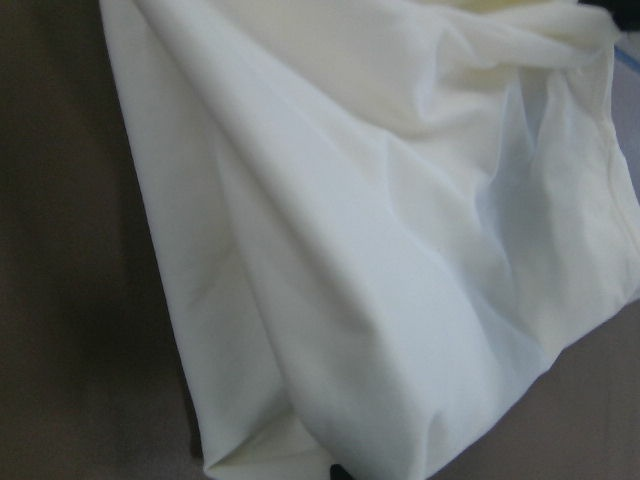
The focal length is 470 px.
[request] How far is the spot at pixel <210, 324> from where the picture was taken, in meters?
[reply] 0.163 meters
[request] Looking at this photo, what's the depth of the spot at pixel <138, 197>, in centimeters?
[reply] 15.3 centimeters
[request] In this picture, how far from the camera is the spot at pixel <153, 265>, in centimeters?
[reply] 15.4 centimeters
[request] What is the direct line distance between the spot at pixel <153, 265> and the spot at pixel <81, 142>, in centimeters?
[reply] 4.4 centimeters
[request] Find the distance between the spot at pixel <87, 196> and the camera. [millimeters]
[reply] 144 millimeters
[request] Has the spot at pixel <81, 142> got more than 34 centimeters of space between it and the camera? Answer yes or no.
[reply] no
